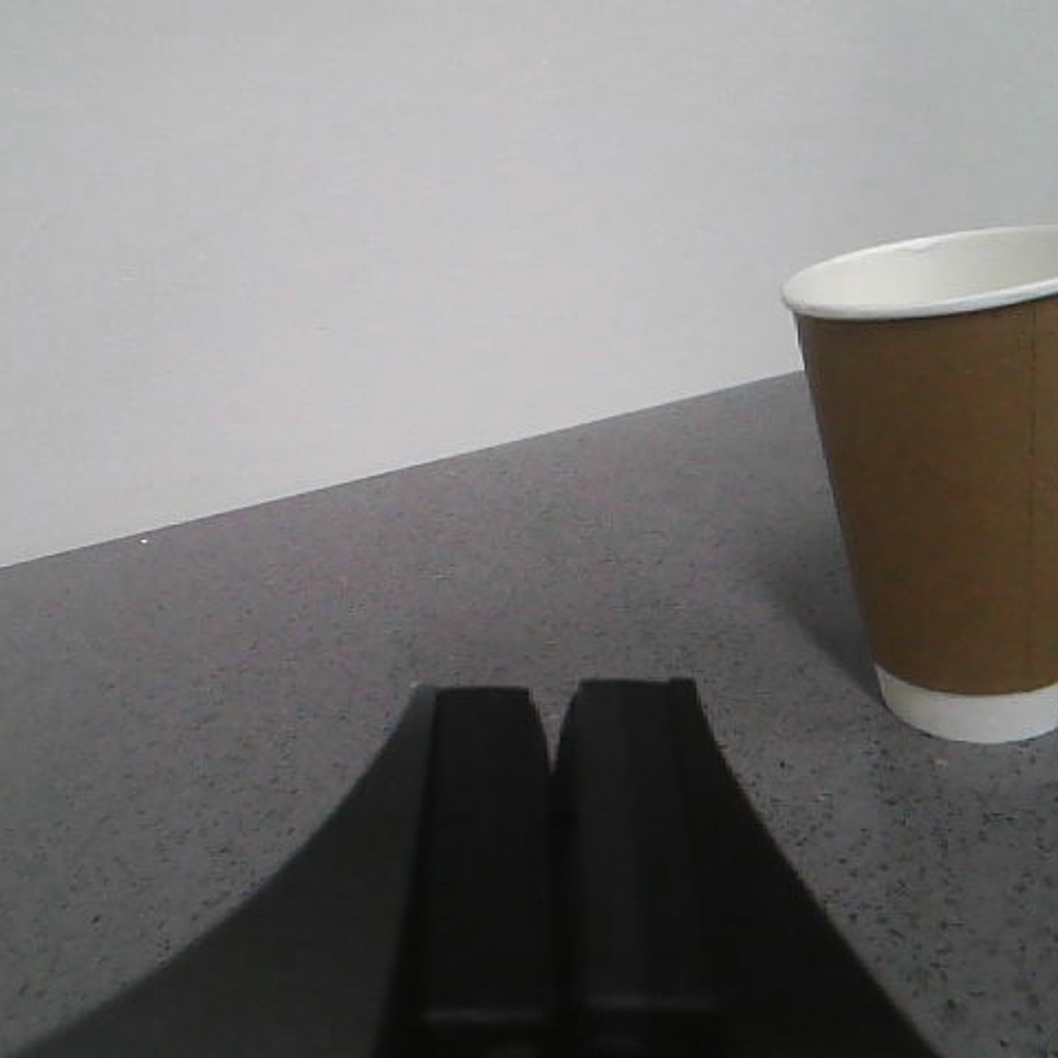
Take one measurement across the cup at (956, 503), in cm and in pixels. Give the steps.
Actual size: about 15.0 cm
Endpoints: (956, 234), (956, 739)
Size in the image = 739 - 234 = 505 px
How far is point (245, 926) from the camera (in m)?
0.075
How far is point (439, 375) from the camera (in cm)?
66.7
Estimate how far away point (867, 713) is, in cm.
33.6
